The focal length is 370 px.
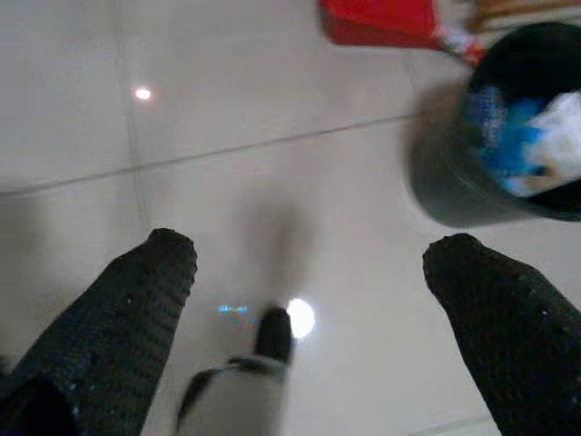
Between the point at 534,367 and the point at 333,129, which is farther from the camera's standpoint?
the point at 333,129

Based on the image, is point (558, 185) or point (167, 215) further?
point (167, 215)

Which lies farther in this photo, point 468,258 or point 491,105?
point 491,105

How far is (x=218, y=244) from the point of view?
63.0 centimetres

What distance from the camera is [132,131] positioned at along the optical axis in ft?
2.152

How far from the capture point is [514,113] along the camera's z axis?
50.8cm

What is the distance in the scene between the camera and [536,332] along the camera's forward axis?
63 millimetres

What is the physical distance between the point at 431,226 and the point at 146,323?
2.075 ft

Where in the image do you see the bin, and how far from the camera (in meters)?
[508, 154], 0.499 meters

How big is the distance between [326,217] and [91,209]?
16.38 inches

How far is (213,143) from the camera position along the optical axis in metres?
0.655

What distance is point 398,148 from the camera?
66.0 centimetres

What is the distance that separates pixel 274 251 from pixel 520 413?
1.871 feet

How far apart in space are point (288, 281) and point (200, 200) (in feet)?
0.688

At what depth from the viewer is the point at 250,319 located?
24.17 inches

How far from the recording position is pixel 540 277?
7.2 centimetres

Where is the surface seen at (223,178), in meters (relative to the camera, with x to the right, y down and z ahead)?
(-0.122, -0.065, 0.646)

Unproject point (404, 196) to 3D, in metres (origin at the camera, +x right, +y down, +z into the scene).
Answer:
(0.201, -0.033, 0.648)
